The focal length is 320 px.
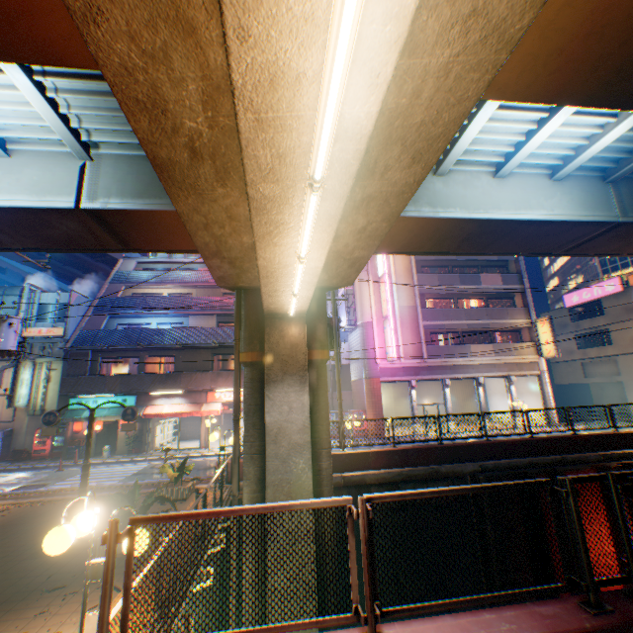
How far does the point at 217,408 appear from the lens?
2264cm

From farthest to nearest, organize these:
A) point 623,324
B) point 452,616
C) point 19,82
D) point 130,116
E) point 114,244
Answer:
point 623,324, point 114,244, point 19,82, point 130,116, point 452,616

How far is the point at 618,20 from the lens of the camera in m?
3.92

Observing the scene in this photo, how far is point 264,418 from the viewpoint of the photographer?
435 inches

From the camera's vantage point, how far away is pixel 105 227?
800cm

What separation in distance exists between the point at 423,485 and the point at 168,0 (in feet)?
51.3

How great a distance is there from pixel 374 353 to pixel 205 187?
21.8 metres

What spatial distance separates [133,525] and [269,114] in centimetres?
448

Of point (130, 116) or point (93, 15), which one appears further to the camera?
point (130, 116)

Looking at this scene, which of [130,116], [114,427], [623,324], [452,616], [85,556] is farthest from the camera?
[623,324]

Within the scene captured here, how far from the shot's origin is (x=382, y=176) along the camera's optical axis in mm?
5297

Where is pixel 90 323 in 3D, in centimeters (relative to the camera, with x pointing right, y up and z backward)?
(-1710, -56, -2395)

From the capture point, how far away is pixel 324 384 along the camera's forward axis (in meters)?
11.7

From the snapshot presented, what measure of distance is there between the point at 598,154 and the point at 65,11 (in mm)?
11475

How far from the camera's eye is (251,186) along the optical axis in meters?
4.42

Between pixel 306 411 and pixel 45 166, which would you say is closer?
pixel 45 166

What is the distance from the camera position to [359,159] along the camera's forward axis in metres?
4.01

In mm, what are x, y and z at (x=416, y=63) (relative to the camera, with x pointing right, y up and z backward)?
(1105, 2782, -3484)

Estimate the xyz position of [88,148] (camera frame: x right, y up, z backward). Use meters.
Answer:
(-5.32, 3.91, -7.39)

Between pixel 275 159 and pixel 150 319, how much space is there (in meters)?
25.9

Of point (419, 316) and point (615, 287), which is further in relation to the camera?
point (615, 287)

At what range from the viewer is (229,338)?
23.9 meters

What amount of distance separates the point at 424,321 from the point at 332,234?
73.7 feet
